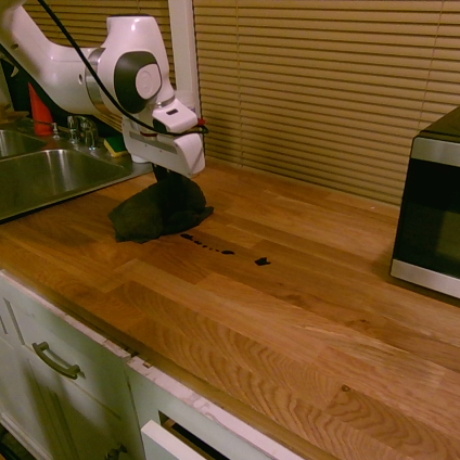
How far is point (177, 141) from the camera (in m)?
0.71
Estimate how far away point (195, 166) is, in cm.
74.7
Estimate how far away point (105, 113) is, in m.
0.65
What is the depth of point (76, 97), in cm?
62.5
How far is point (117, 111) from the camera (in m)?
0.63
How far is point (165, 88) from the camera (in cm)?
71.4
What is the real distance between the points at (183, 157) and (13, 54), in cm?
27.3
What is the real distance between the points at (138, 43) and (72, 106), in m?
0.14
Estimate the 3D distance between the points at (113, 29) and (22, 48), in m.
0.13
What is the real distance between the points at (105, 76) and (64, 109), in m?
0.10
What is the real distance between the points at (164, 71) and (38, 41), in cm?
18.4
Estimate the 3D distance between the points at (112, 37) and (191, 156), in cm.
20.8
